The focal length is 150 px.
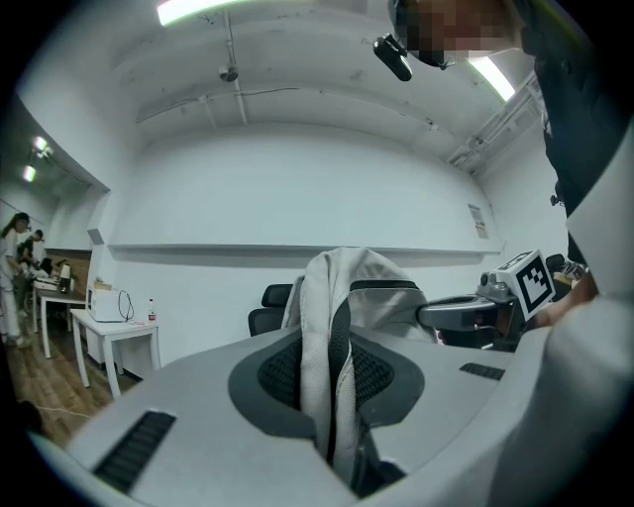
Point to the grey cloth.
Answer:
(315, 364)

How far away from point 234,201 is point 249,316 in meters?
0.922

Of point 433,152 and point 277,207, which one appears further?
point 433,152

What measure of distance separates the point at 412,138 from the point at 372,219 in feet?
5.224

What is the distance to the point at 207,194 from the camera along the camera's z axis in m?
1.118

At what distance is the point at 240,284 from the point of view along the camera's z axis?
1093 mm

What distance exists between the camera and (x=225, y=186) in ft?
3.791

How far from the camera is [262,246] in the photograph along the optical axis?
108.7 centimetres

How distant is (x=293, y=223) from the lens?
113.2 centimetres

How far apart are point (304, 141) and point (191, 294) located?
1.861 metres

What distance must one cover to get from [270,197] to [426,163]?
6.932 feet

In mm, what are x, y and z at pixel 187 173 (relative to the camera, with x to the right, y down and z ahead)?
(-1341, -825, 1152)

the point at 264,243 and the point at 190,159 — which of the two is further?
the point at 190,159

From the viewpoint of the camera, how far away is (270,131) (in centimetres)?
139.4

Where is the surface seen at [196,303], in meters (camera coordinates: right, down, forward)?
(-0.997, 0.419, 1.007)

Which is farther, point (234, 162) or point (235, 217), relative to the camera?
point (234, 162)

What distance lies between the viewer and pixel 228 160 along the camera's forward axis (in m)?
1.233

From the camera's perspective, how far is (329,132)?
4.905 ft
